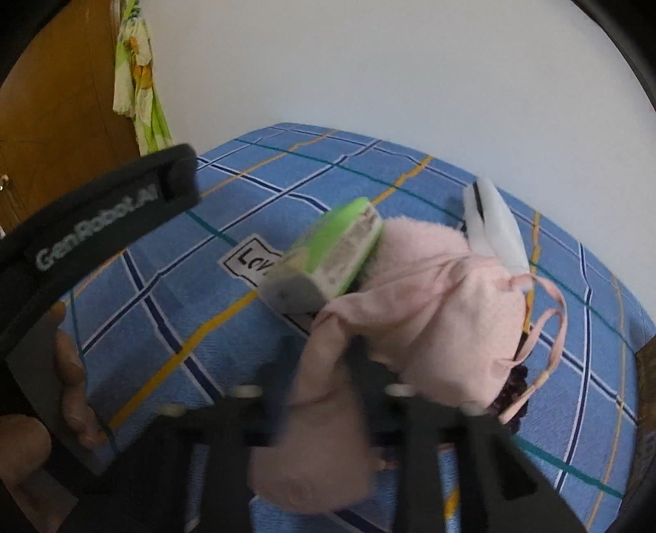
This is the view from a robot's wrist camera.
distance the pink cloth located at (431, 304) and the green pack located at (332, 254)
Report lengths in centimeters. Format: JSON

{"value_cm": 4.4}

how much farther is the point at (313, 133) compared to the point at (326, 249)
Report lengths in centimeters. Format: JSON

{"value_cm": 23.1}

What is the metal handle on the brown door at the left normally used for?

It is used to open and close the door.

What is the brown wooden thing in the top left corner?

A door.

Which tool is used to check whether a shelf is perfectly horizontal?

A spirit level.

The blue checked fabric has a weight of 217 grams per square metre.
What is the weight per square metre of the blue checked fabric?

The blue checked fabric weighs 217 grams per square metre.

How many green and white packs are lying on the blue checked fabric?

Just one.

